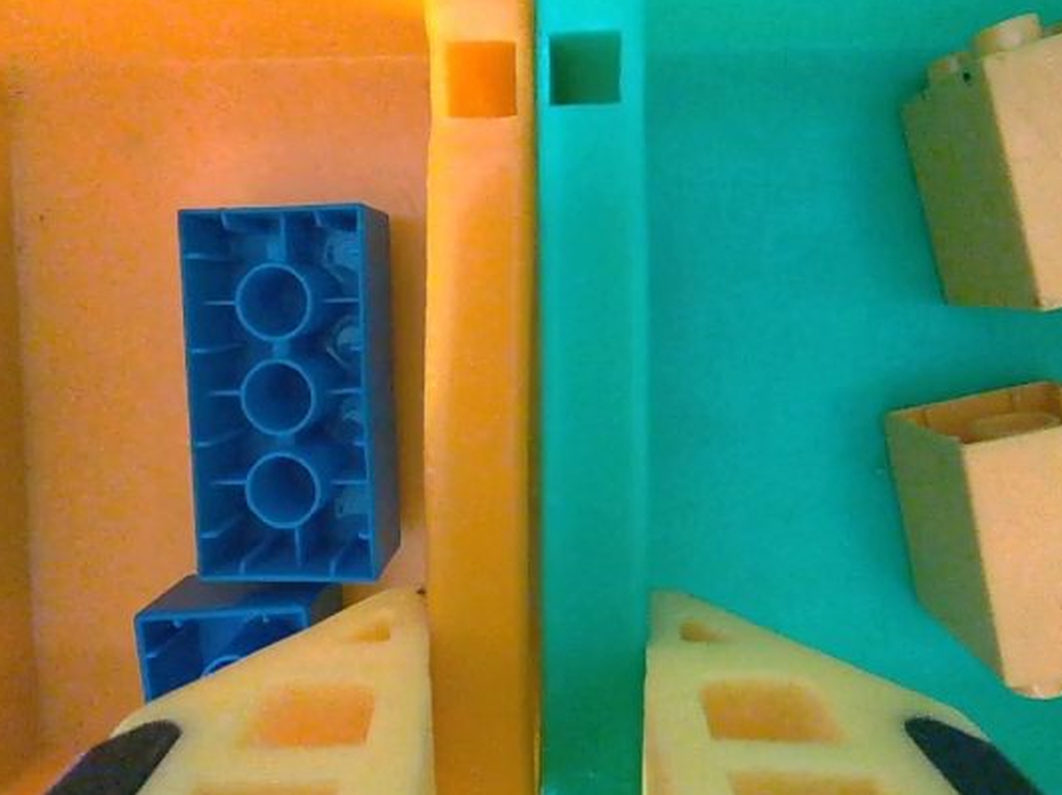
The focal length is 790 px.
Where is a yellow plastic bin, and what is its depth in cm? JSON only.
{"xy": [138, 40], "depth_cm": 14.8}
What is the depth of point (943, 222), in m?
0.14
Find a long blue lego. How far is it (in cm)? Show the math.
Pixel: (287, 287)
Edge pixels: (283, 208), (297, 581)
Span in pixels = √((297 - 283)² + (581 - 208)²) = 373 px
True span ≈ 6.6 cm
Distance from the camera = focal length × true span / span in pixels = 790 × 6.6 / 373 = 14.0 cm
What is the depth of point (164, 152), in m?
0.16
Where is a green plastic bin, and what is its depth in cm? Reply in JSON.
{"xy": [744, 14], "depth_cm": 13.0}
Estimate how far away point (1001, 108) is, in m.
0.12
